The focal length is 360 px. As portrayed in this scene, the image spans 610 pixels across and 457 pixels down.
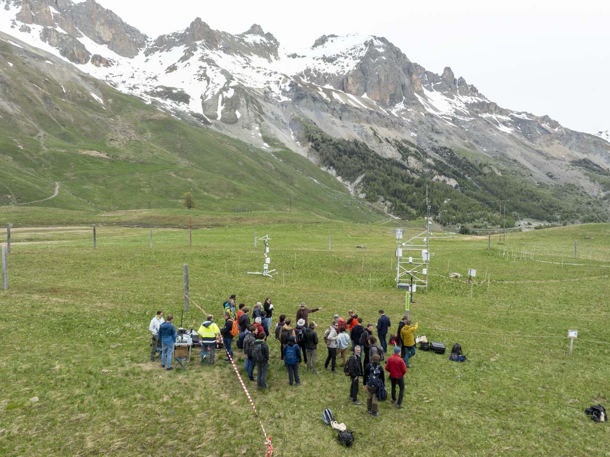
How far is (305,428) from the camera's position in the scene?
13.4 metres

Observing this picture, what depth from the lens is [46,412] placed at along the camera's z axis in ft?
43.2

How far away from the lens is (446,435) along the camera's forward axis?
43.8 feet

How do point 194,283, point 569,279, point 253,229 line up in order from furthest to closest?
point 253,229
point 569,279
point 194,283

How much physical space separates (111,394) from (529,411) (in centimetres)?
1728

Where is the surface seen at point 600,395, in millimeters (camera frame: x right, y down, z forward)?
(13804, 7793, 16804)

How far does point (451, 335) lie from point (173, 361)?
683 inches

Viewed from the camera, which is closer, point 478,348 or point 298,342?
point 298,342

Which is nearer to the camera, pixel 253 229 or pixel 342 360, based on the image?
pixel 342 360

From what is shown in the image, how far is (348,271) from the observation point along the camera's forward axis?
143 ft

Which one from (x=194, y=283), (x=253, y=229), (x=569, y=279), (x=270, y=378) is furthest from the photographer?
(x=253, y=229)

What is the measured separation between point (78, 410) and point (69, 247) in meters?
43.1

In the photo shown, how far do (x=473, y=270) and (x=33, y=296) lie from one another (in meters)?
38.8

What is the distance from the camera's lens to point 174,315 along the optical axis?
81.3 feet

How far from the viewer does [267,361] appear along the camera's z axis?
1586cm

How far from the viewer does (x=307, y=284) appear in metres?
36.7

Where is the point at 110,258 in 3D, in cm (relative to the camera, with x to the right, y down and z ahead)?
(-2243, 348, 4171)

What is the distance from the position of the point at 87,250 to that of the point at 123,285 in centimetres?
1950

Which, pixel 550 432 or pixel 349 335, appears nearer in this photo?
pixel 550 432

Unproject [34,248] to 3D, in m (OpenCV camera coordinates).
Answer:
(-35.28, 2.57, 47.17)

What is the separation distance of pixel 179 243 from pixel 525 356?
48.0 metres

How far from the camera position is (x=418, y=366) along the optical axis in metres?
19.1

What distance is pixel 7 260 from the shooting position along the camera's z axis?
3762 cm
